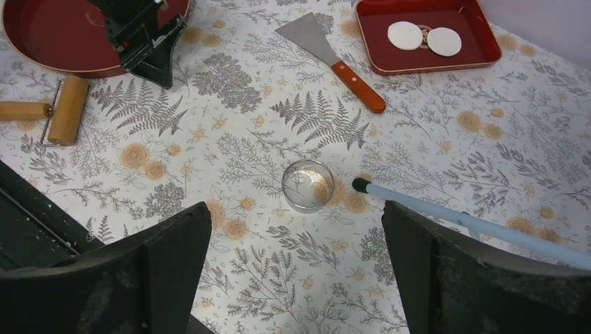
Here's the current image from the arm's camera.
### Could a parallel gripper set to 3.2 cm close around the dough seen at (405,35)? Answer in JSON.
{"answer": false}

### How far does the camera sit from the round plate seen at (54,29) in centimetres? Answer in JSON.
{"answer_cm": 51.5}

